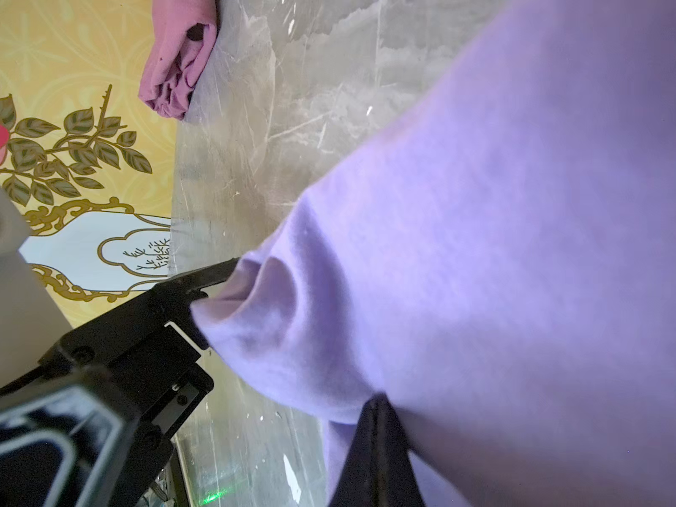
**Question:** Point x=238, y=482 or point x=366, y=378: which one is farther away from the camera?
**Answer:** Point x=238, y=482

**Question:** Distance of point x=333, y=489 from the lens?
**Answer:** Approximately 2.5 inches

**Question:** Which would the camera see as farther away: point x=346, y=410 or point x=254, y=69?
**Answer:** Point x=254, y=69

**Question:** Relative to the camera, is point x=367, y=398 nearer than point x=301, y=413? Reply YES or NO.
**Answer:** YES

**Question:** Work out how far point x=346, y=410 is from point x=366, y=378.
**Answer:** Approximately 0.5 inches

